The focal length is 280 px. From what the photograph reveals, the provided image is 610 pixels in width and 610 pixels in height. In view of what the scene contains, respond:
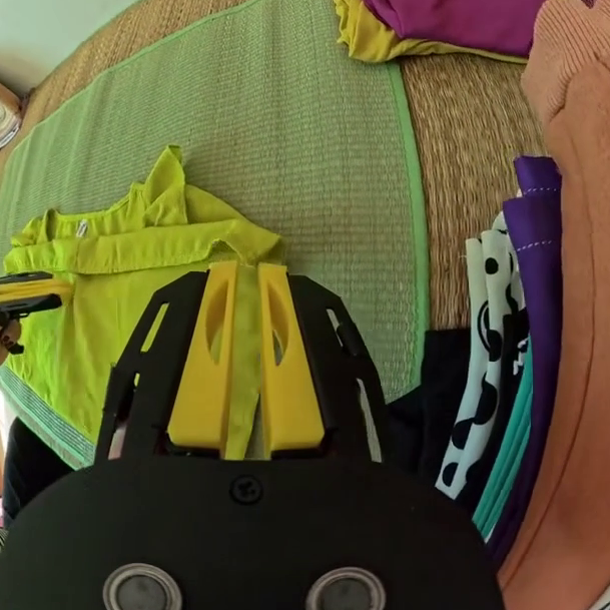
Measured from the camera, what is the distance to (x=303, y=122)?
234 millimetres

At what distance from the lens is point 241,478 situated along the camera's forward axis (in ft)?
0.165

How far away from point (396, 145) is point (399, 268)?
0.106m

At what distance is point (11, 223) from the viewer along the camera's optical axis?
446 mm

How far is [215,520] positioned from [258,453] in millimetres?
221

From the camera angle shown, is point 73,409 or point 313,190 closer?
point 313,190

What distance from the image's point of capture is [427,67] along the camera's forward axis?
204mm

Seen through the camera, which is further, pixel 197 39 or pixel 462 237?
pixel 197 39

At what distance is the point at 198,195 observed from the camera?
243 mm

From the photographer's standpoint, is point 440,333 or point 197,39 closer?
point 440,333

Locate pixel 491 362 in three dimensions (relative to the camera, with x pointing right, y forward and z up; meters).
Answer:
(0.123, 0.166, -0.039)

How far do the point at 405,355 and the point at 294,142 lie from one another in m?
0.208

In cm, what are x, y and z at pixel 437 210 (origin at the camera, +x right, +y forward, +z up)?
(10.9, 20.9, 7.2)

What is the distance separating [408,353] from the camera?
8.38 inches

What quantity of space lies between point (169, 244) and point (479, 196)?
0.282m

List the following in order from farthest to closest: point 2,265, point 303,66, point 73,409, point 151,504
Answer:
point 2,265 > point 73,409 > point 303,66 > point 151,504

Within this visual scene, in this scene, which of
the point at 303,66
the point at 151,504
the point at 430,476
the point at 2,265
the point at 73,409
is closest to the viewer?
the point at 151,504

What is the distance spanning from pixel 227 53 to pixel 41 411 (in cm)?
66.8

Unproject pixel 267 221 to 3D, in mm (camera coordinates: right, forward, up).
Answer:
(-32, 245, 75)

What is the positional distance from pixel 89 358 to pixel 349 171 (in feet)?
1.287

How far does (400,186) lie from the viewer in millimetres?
214

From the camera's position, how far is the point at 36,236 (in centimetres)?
36.9

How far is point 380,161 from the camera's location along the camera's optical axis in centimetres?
21.7
